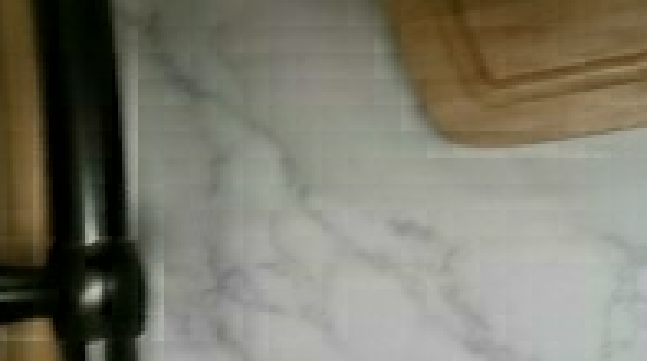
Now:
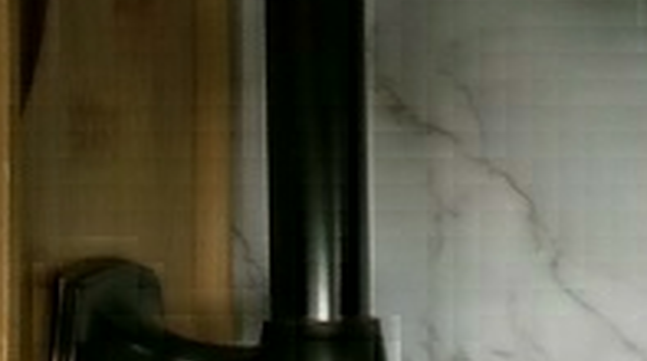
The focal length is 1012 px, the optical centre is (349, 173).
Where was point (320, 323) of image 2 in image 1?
[89, 245]
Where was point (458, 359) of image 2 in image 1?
[233, 271]
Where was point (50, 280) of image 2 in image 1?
out of view
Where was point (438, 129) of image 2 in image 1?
[209, 94]
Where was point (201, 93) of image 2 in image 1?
[14, 74]
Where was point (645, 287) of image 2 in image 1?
[369, 210]
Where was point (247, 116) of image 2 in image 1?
hidden
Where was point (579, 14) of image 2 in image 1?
[314, 2]
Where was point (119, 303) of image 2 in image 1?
out of view
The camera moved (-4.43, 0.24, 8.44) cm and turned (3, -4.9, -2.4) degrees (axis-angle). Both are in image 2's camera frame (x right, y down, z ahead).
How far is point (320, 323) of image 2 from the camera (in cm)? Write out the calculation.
Same point in image 1: (89, 245)
Lens distortion: small
Corrected for the turn = (89, 245) rotated by (-3, 4.9, 2.4) degrees = (175, 288)
Parallax in x = 175 - 320 = -145 px
Pixels from centre = 175 - 349 = -174 px
Depth = (focal length × move right - pixels from centre × move ahead) / parallax = (1012 × (-4.43) - (-174) × 8.44) / (-145) = (-4483.16 - (-1468.56)) / (-145) = -3014.6 / (-145) = 20.8 cm
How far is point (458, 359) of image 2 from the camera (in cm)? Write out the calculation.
Same point in image 1: (233, 271)
Lens distortion: small
Corrected for the turn = (233, 271) rotated by (-3, 4.9, 2.4) degrees = (314, 321)
Parallax in x = 314 - 458 = -144 px
Pixels from centre = 314 - 349 = -35 px
Depth = (focal length × move right - pixels from centre × move ahead) / parallax = (1012 × (-4.43) - (-35) × 8.44) / (-144) = (-4483.16 - (-295.4)) / (-144) = -4187.76 / (-144) = 29.1 cm
